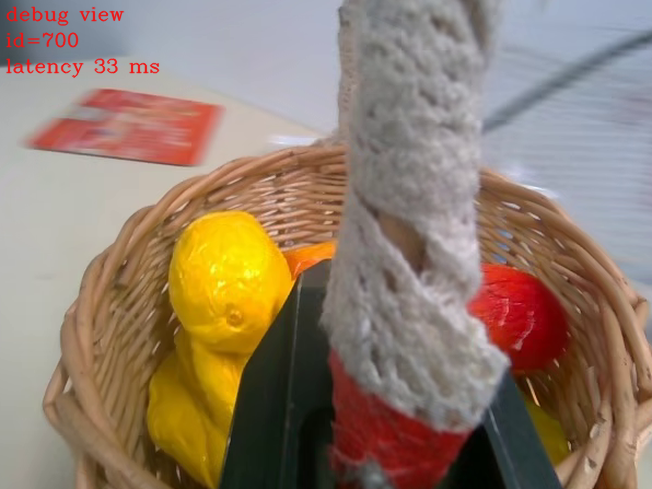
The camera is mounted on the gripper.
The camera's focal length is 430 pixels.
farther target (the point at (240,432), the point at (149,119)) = point at (149,119)
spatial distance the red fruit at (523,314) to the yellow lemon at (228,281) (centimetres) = 11.7
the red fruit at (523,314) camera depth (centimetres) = 17.3
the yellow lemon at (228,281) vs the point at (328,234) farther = point at (328,234)
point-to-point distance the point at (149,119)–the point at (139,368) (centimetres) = 45.5
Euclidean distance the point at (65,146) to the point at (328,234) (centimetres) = 36.0
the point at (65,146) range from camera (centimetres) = 45.6
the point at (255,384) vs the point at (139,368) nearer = point at (255,384)
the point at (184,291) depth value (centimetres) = 15.4
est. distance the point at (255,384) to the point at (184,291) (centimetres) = 9.7
